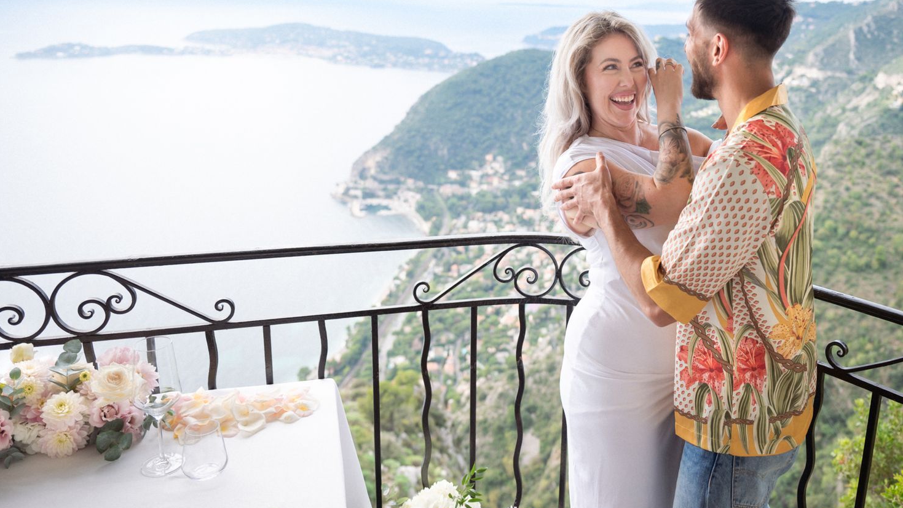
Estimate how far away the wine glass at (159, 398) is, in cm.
147.2
